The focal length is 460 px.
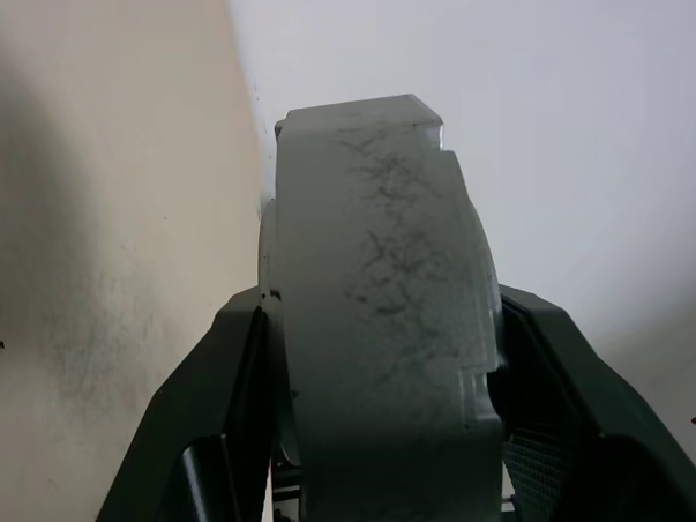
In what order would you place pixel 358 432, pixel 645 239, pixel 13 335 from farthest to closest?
1. pixel 645 239
2. pixel 13 335
3. pixel 358 432

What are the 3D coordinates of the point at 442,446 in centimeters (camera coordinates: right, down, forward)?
(1.3, 2.6, 6.4)

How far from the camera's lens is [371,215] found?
0.074 m

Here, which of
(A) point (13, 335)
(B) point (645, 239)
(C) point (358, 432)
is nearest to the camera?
(C) point (358, 432)

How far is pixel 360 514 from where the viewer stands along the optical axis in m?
0.067

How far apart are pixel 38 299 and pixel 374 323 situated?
121 mm

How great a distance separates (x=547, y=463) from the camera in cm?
6.5

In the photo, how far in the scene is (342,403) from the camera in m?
0.064

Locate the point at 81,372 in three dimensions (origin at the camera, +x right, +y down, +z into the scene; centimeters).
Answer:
(-8.9, 3.7, 14.9)

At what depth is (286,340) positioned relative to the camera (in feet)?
0.218

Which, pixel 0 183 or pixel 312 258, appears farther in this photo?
pixel 0 183

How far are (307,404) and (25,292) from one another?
112 mm

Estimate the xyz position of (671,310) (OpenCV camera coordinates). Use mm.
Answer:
(671, 102, 947)

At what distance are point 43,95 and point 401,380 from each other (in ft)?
0.544

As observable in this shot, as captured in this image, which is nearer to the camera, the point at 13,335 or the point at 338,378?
the point at 338,378

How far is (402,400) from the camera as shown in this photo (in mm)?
64

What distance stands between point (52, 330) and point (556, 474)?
143 millimetres

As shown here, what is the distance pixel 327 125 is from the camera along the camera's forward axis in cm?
8.9

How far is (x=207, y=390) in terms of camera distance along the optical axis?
0.062 metres

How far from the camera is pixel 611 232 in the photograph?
0.870 metres

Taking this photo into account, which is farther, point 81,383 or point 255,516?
point 81,383

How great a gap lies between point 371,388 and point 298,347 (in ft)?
0.039
